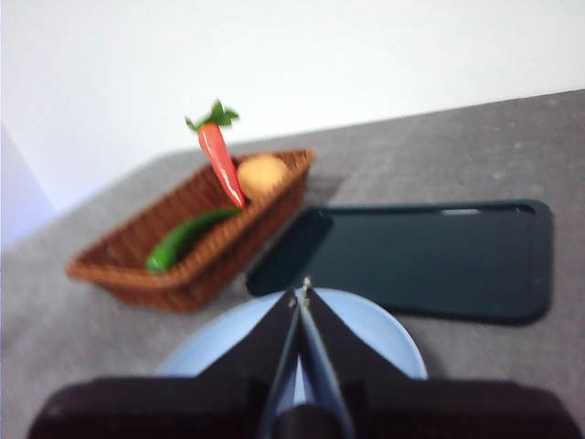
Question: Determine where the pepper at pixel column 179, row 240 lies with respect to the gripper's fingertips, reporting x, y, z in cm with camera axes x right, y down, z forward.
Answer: [-13.9, -0.5, 35.0]

